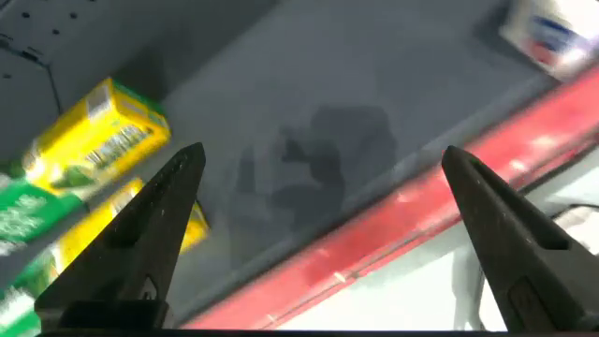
Q: Estimate the extra distance from the camera to point <138, 23> compared with point <541, 149>. Report lengths in centimetres.
A: 9.3 cm.
Q: I'd like to know the distance between point <337, 265> and point <451, 87>. Report lengths in centimetres.
A: 12.3 cm.
Q: how far is it point <138, 23> to point <109, 29>
Report lengths in centimetres.
A: 3.1 cm.
Q: Which object has the greater depth, point <451, 87> or point <109, 29>?
A: Point <109, 29>.
Q: distance from camera to point <279, 295>? Report lengths in centimetres.
A: 18.8 cm.
